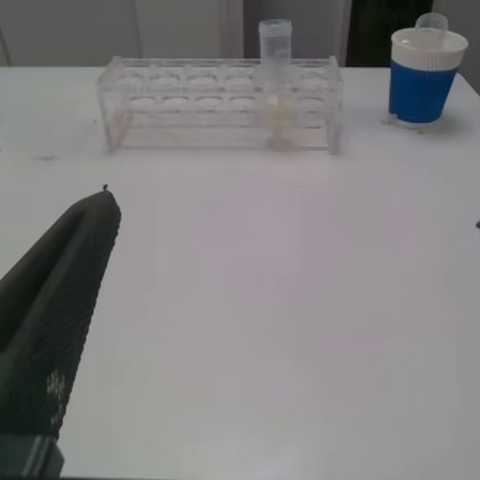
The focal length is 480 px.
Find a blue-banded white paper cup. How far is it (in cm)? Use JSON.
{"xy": [428, 50], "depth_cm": 46.9}
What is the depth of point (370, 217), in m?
0.405
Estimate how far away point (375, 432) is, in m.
0.260
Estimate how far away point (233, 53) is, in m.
1.133
